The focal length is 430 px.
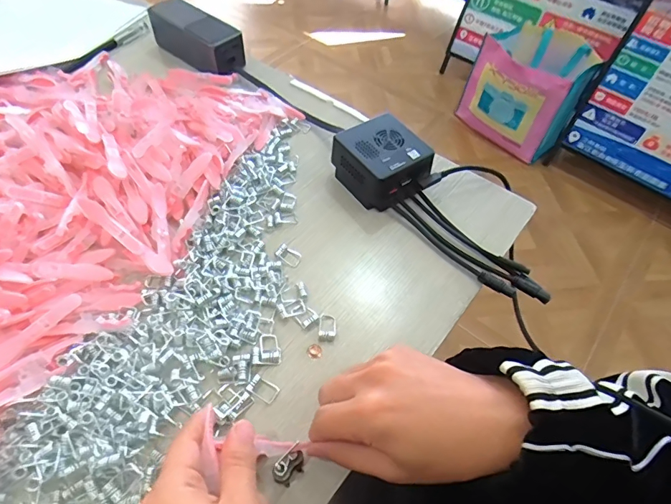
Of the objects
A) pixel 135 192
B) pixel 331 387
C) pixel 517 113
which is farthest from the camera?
pixel 517 113

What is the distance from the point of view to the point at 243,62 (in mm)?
567

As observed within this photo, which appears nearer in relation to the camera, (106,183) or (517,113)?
(106,183)

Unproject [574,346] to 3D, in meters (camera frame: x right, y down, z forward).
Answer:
(0.650, 0.256, 1.177)

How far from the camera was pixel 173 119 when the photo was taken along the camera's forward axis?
0.462 metres

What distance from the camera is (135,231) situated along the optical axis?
0.382m

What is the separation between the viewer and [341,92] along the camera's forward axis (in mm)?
1721

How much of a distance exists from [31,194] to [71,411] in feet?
0.632

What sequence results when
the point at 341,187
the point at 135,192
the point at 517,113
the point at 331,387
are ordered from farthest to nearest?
the point at 517,113 > the point at 341,187 > the point at 135,192 > the point at 331,387

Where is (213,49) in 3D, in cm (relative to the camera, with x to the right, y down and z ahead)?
(-14.8, -24.6, 52.8)

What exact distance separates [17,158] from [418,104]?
1488 millimetres

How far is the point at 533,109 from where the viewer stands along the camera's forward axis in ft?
4.583

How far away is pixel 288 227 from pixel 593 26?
1.618 m

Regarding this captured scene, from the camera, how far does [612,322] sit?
121.8 cm

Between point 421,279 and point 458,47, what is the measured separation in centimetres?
160.5

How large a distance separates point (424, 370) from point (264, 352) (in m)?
0.133

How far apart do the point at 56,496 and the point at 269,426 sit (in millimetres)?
139

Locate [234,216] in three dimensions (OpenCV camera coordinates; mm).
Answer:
(-96, -34, 413)

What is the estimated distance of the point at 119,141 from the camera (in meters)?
0.449

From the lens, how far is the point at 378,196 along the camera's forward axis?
0.418 metres

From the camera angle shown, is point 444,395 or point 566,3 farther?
point 566,3

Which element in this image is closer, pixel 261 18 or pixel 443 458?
pixel 443 458

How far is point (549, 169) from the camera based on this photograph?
59.34 inches
